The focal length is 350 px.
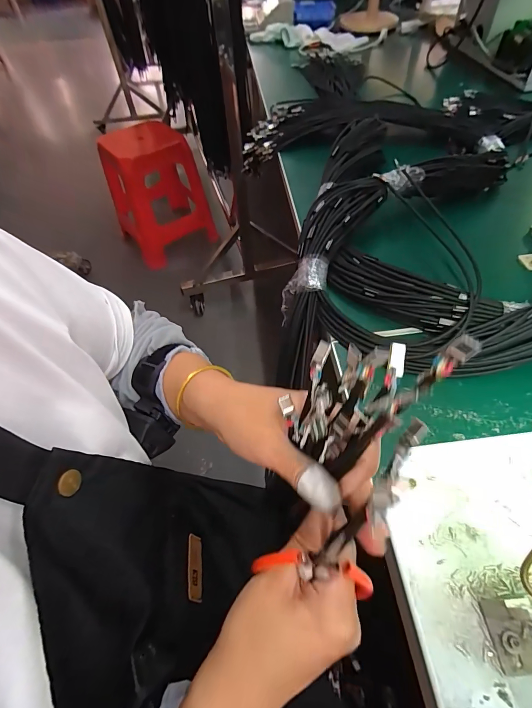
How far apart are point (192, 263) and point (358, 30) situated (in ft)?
3.543

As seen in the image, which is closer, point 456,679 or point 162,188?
point 456,679

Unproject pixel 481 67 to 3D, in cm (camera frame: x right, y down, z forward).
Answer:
(55.0, -73.4, 90.2)

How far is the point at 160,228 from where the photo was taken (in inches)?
63.33

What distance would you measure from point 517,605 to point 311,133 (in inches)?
29.91

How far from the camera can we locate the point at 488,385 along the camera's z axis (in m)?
0.363

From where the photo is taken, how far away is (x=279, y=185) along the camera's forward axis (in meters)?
1.150

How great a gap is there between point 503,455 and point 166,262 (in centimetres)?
169.0

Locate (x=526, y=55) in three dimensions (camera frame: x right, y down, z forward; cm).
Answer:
(60.0, -68.8, 81.1)

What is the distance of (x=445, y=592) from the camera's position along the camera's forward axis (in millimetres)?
255

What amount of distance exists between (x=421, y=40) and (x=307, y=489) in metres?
1.450

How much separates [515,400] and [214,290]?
117.4 centimetres

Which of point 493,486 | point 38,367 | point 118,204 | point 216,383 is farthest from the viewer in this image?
point 118,204

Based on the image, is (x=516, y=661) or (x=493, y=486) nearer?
(x=516, y=661)

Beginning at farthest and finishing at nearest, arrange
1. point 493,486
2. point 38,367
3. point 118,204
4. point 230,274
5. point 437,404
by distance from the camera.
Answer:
1. point 118,204
2. point 230,274
3. point 437,404
4. point 493,486
5. point 38,367

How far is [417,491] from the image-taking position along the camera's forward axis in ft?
0.966

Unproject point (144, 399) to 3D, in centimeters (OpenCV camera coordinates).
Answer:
(-11.6, 4.3, 33.5)

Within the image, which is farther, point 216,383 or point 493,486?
point 493,486

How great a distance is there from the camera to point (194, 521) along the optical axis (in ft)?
1.295

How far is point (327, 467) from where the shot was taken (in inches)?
8.13

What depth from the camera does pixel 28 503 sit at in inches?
7.60

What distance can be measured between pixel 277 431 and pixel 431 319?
26.8cm

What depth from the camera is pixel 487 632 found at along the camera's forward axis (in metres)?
0.241
